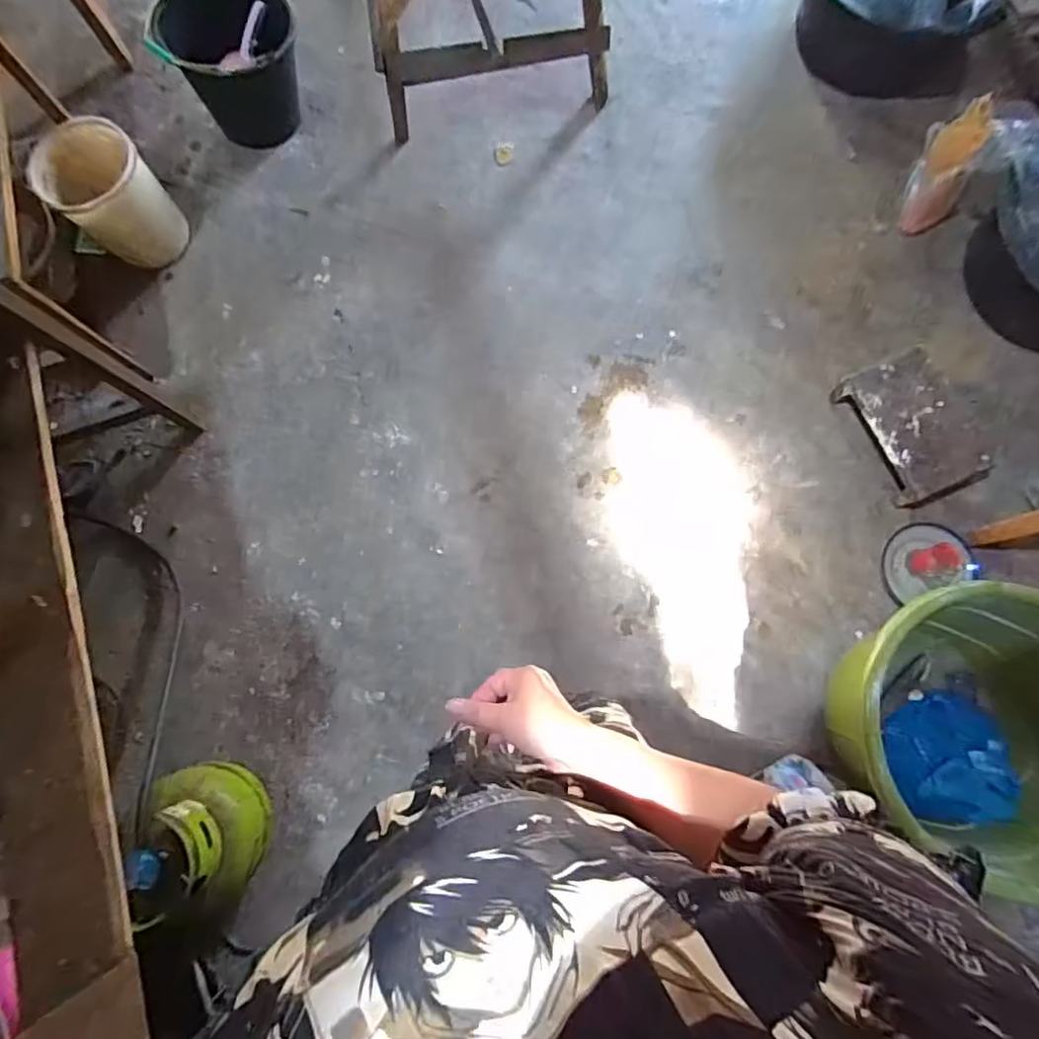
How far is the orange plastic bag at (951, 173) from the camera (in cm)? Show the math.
Endpoints: (979, 96), (908, 235)
True span ≈ 37.2 cm
Span in the image = √((979 - 908)² + (235 - 96)²) = 156 px
Focal length ≈ 580 px
Depth = focal length · true span / span in the image = 580 · 37.2 / 156 = 138.3 cm
